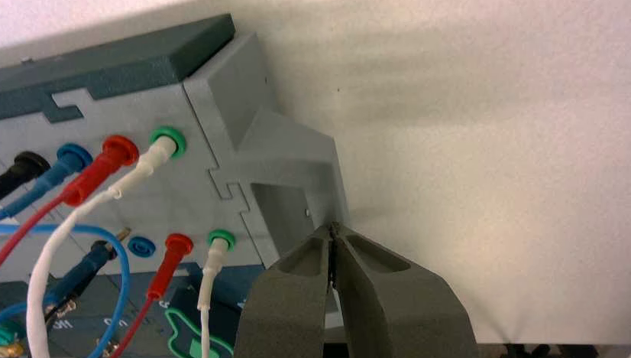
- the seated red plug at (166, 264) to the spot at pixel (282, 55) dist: 132 mm
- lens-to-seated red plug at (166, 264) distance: 153 mm
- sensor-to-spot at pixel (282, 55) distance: 194 mm
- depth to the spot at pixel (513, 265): 286 mm
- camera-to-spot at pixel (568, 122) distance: 204 mm
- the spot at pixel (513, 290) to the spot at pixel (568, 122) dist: 176 mm
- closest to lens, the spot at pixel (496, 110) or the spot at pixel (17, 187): the spot at pixel (17, 187)
